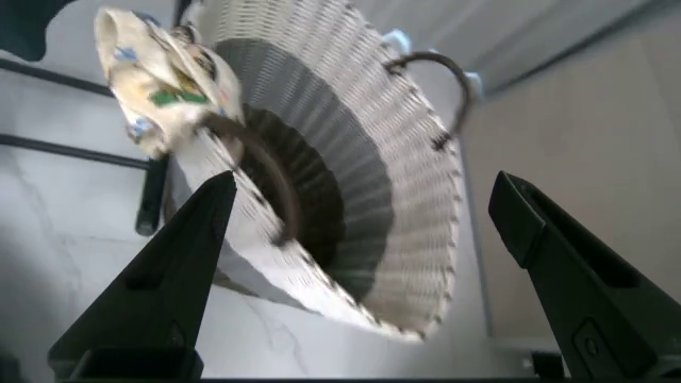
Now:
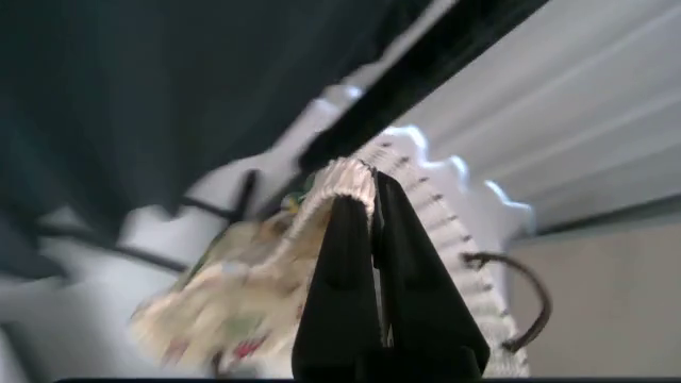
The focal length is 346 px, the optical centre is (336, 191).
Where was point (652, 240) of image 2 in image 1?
[583, 70]
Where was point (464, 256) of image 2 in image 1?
[387, 66]
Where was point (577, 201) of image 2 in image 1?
[517, 55]
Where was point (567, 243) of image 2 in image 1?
[510, 94]
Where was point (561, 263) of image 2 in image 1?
[506, 114]
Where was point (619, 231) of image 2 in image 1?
[555, 69]
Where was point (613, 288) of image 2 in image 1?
[552, 124]
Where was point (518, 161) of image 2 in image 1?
[454, 16]
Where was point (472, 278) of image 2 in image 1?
[398, 86]
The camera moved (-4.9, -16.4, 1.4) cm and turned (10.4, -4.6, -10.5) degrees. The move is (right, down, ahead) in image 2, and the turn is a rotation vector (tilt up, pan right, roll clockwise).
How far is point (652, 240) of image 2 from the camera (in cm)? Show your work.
Match in image 1: (583, 70)
Lens distortion: too large to triangulate
Estimated depth ≈ 91.1 cm
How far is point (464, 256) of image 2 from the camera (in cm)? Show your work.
Match in image 1: (387, 66)
Lens distortion: small
Corrected for the turn = (387, 66) rotated by (-10.4, 4.6, 10.5) degrees = (429, 145)
Shift in y = 145 − 256 = -111 px
Pixels from centre = 145 − 191 = -46 px
Depth = (focal length × move down − pixels from centre × move ahead) ÷ shift = (346 × (-16.4) − (-46) × 1.4) ÷ (-111) = (-5674.4 − (-64.4)) ÷ (-111) = -5610 ÷ (-111) = 50.5 cm
